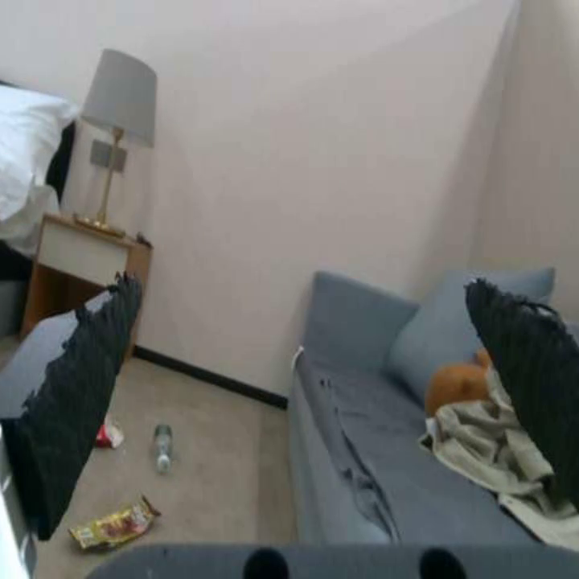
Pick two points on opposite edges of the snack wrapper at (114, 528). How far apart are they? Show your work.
Physical span ≈ 19.0 cm
Edges: (79, 544), (155, 510)
Span in the image = √((155 - 79)² + (544 - 510)²) = 83 px
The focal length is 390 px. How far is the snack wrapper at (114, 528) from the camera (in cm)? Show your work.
Depth = focal length · physical span / span in the image = 390 · 19.0 / 83 = 89.3 cm
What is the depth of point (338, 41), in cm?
201.4
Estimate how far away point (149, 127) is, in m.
1.79
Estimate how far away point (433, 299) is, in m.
1.68
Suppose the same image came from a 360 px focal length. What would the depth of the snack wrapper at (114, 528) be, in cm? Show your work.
Depth = focal length · physical span / span in the image = 360 · 19.0 / 83 = 82.4 cm
